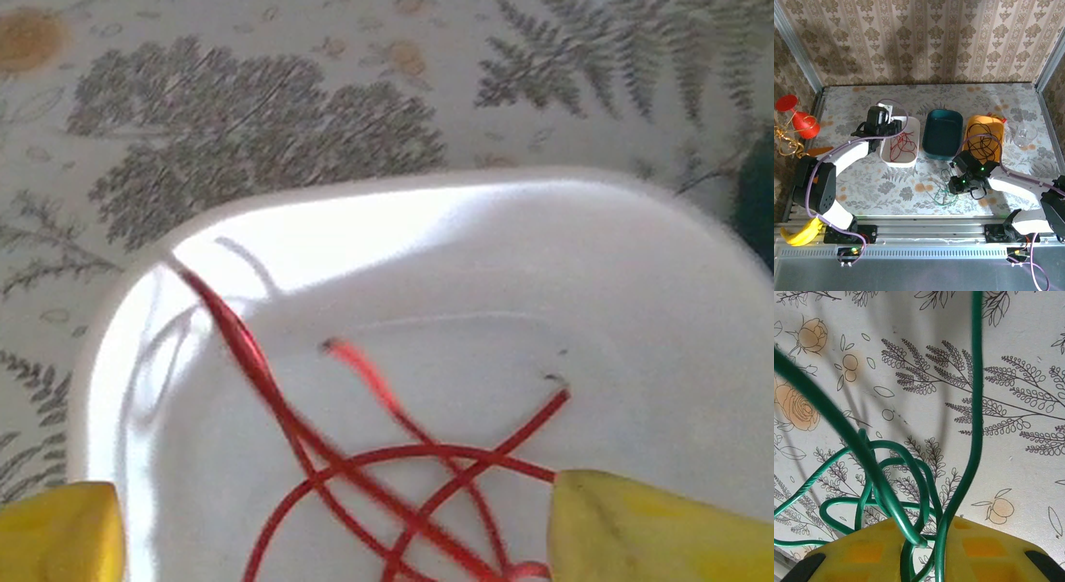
1. Q: how far are the fingertips from the white tray at <140, 336>?
~9.0cm
